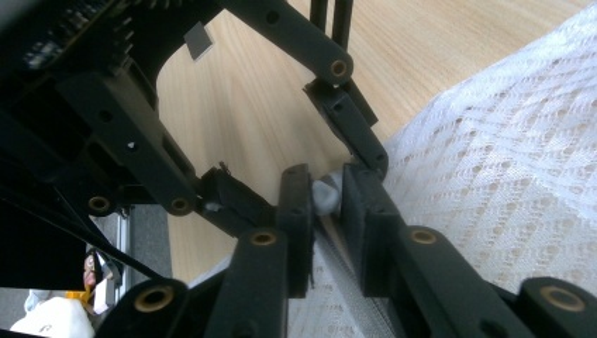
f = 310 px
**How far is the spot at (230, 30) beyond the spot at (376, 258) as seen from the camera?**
17.4 centimeters

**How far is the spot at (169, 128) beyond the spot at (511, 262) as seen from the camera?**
13.4 centimeters

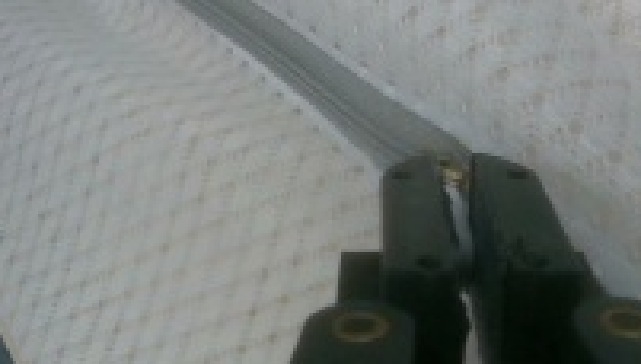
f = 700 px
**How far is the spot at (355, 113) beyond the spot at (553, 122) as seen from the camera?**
2.6 centimeters

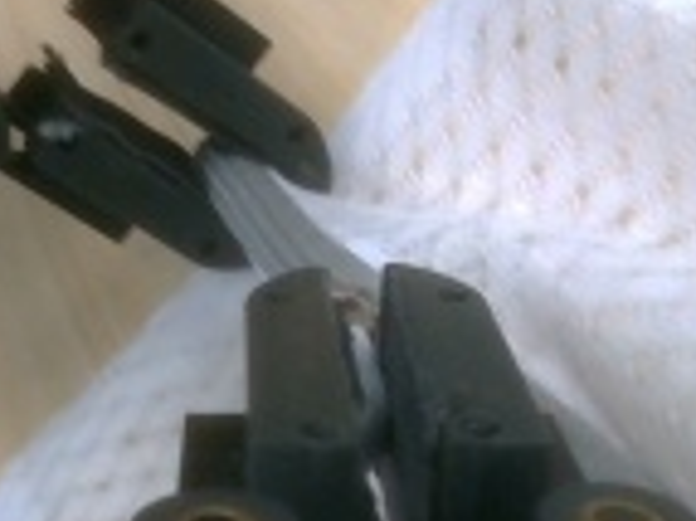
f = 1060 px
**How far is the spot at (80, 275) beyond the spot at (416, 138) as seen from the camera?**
3.4 centimeters

